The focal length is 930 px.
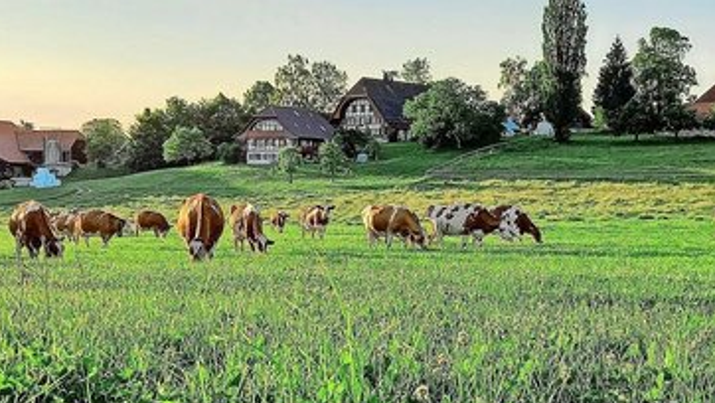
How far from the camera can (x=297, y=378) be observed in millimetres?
5035

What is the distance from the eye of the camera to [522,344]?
660 centimetres

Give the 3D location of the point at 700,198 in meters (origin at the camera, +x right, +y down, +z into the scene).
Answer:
(18.37, -0.17, 48.74)

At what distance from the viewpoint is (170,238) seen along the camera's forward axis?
125 feet

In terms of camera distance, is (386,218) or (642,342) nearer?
(642,342)

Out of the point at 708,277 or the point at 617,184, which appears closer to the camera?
the point at 708,277

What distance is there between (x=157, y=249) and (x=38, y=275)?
45.0 feet

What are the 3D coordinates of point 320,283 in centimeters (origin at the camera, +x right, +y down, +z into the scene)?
(-51, 116, 1318)

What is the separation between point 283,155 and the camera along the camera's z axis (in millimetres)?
77362

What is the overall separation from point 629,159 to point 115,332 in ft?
231

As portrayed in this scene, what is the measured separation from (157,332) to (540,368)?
123 inches

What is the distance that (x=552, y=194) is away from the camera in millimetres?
53898

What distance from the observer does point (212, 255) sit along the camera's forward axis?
2378 centimetres

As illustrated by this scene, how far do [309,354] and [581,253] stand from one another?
17390 mm

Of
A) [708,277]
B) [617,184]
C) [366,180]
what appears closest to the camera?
[708,277]

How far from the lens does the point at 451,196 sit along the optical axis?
2283 inches

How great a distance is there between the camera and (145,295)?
10.9 m

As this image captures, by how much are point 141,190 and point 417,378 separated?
6988 cm

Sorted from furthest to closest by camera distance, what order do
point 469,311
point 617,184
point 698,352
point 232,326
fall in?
1. point 617,184
2. point 469,311
3. point 232,326
4. point 698,352

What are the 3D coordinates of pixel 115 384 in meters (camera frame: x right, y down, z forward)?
(-1.37, 1.04, 5.32)

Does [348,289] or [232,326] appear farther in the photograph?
[348,289]

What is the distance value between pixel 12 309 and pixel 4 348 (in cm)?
282

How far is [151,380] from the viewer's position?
5.40 meters
